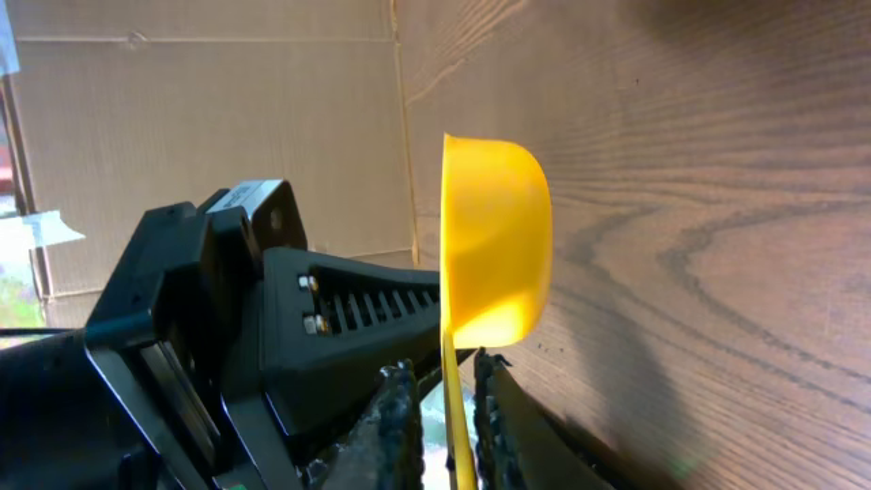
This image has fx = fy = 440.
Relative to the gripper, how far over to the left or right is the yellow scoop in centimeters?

1.6cm to the right.

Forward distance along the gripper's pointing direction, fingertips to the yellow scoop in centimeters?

2.8cm.

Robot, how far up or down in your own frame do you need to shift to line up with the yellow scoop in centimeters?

3.1cm up.

